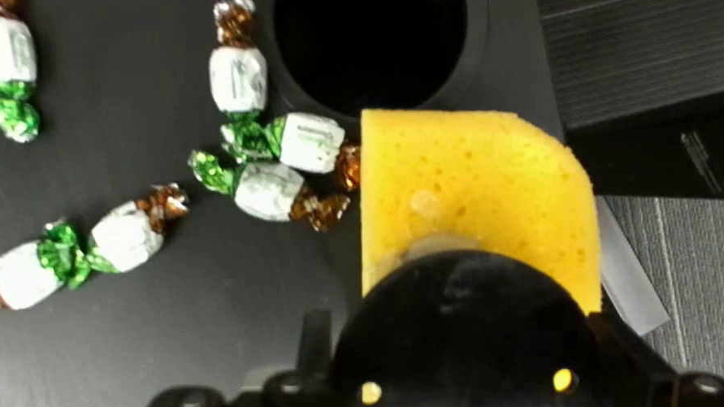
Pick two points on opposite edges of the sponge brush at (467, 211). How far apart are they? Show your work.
Real size ≈ 6.6 cm
Edges: (361, 210), (596, 214)
Apparent size = √((596 - 361)² + (214 - 210)²) = 235 px
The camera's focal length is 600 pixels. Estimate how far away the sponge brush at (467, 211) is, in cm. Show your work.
Depth = focal length × real size / apparent size = 600 × 6.6 / 235 = 16.9 cm
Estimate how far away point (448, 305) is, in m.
0.14
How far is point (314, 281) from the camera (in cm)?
24.1
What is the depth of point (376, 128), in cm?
17.0
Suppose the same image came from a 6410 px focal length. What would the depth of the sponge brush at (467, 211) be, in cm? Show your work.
Depth = focal length × real size / apparent size = 6410 × 6.6 / 235 = 180.0 cm
